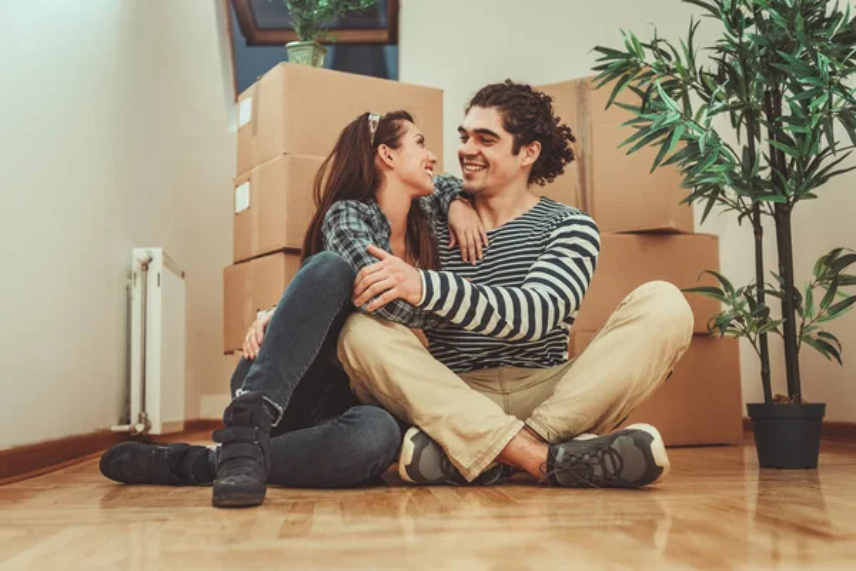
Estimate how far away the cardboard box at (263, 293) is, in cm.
224.0
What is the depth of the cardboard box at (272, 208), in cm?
211.7
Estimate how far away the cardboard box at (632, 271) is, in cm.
238.5
